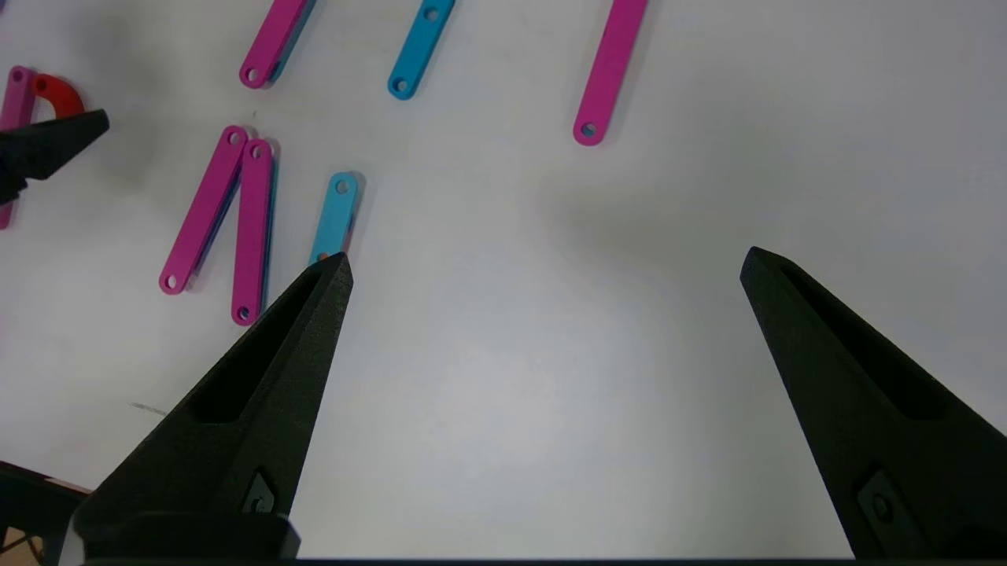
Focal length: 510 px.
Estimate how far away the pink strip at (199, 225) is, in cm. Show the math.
True size ~ 12.9 cm
Edges: (170, 294), (242, 128)
Apparent size = sqrt((242 - 170)**2 + (294 - 128)**2) = 181 px
Distance from the camera = focal length * true size / apparent size = 510 * 12.9 / 181 = 36.3 cm
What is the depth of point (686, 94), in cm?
31.5
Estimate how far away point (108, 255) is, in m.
0.384
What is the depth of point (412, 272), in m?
0.342
